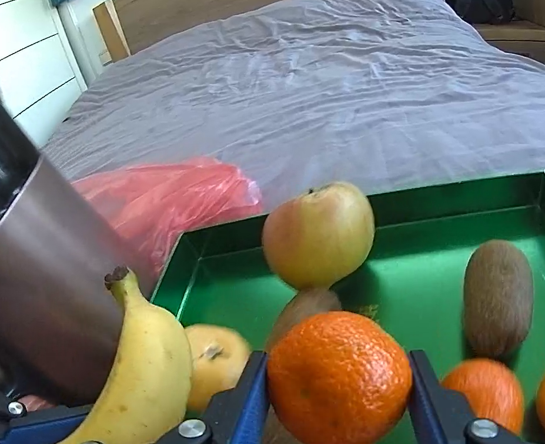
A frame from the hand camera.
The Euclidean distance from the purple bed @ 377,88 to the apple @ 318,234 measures 14.7 inches.
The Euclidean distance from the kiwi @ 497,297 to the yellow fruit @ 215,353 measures 5.8 inches.
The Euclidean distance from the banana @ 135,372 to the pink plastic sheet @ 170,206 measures 9.0 inches.
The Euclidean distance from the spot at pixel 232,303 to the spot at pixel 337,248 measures 3.8 inches.
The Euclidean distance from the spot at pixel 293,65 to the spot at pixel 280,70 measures 1.2 inches.
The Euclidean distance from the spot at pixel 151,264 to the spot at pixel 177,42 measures 51.8 inches.
